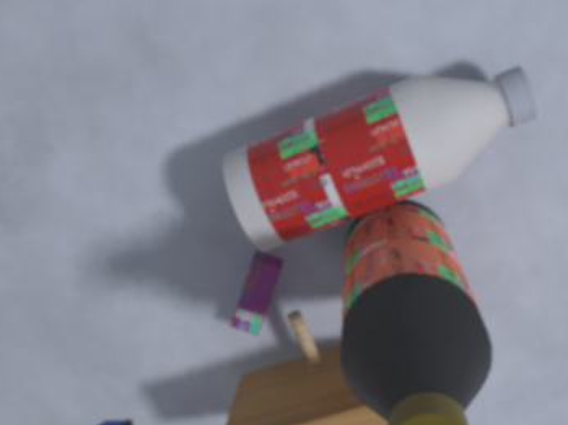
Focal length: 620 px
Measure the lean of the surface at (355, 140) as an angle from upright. 60 degrees
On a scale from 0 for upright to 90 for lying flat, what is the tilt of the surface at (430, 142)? 89 degrees
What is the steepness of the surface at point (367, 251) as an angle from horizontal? 90 degrees
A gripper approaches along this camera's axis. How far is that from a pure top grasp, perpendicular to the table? 19 degrees
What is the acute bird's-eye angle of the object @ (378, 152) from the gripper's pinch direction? 23 degrees
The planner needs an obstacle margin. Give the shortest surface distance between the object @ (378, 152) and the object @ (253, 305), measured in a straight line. 2 cm
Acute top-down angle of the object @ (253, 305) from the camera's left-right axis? 72 degrees
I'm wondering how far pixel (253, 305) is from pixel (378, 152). 14 cm
